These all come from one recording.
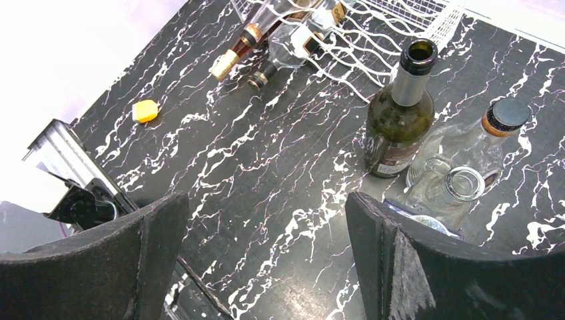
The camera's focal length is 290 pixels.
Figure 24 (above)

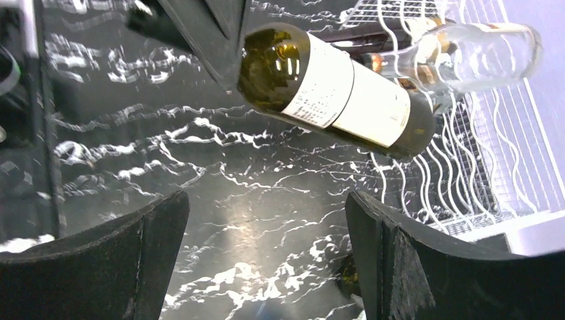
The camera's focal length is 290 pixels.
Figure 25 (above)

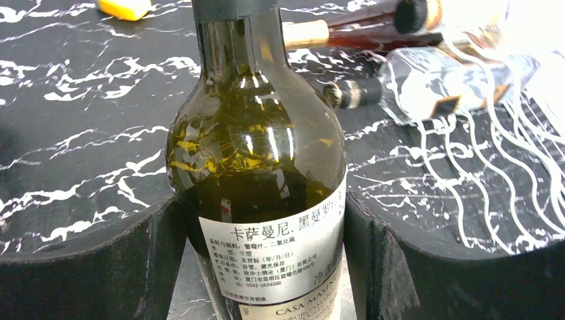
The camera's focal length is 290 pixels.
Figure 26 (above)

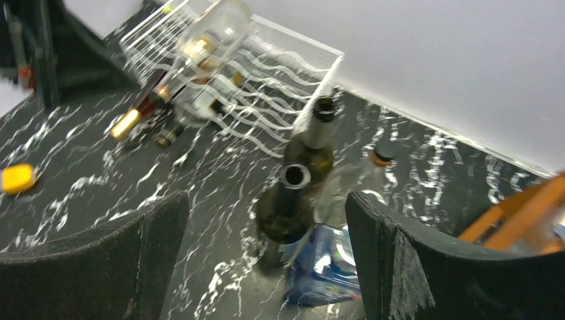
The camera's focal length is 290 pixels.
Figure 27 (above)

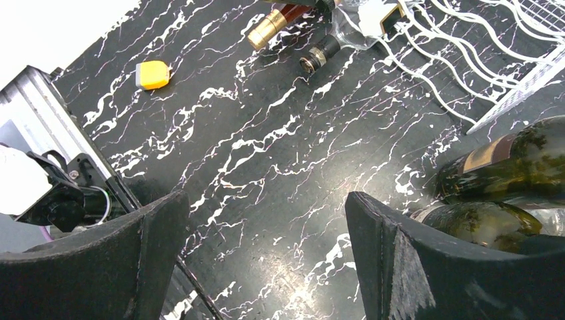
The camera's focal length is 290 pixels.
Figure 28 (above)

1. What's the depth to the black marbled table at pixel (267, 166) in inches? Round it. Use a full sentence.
The range from the camera to the black marbled table at pixel (267, 166) is 18 inches.
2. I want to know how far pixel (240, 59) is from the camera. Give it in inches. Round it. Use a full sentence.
The z-distance from the camera to pixel (240, 59) is 19 inches.
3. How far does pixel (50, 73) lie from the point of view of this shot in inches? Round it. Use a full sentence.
The estimated depth of pixel (50, 73) from the camera is 22 inches.
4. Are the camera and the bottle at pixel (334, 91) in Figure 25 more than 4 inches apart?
Yes.
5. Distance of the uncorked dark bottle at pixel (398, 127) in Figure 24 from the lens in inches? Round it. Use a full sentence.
The picture puts the uncorked dark bottle at pixel (398, 127) in Figure 24 at a depth of 13 inches.
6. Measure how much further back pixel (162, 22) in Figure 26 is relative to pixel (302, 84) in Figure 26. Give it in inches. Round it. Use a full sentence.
How much farther pixel (162, 22) in Figure 26 is than pixel (302, 84) in Figure 26 from the camera: 10 inches.
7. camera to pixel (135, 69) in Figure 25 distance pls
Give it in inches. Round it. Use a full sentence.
The distance between the lens and pixel (135, 69) in Figure 25 is 16 inches.
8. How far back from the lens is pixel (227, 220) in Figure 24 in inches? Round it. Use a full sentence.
The z-distance from the camera to pixel (227, 220) in Figure 24 is 21 inches.
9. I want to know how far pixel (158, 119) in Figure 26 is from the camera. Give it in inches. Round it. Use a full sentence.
Seen from the camera, pixel (158, 119) in Figure 26 lies at a depth of 12 inches.
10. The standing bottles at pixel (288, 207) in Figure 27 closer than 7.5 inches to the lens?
No.
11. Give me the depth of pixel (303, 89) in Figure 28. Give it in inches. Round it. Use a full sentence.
Along the camera's viewing axis, pixel (303, 89) in Figure 28 is 18 inches out.
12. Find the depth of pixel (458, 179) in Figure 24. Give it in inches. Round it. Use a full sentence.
The camera depth at pixel (458, 179) in Figure 24 is 9 inches.
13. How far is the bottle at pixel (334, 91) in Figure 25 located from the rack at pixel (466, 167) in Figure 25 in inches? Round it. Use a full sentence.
As the crow flies, the bottle at pixel (334, 91) in Figure 25 to the rack at pixel (466, 167) in Figure 25 is 18 inches.
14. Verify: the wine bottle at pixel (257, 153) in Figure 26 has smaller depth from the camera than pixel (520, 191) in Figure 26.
Yes.
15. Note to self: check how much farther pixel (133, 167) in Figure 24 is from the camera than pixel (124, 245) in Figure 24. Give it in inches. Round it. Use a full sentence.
Taking pixel (124, 245) in Figure 24 as the reference, pixel (133, 167) in Figure 24 is farther away by 21 inches.
